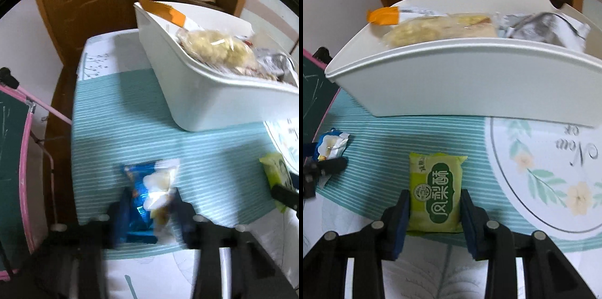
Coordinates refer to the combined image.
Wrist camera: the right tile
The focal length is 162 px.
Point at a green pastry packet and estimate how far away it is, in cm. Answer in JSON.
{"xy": [434, 194], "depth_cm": 10.9}
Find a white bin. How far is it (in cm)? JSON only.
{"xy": [460, 88], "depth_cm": 12.1}
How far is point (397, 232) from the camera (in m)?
0.074
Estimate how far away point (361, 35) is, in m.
0.157
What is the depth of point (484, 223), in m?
0.077
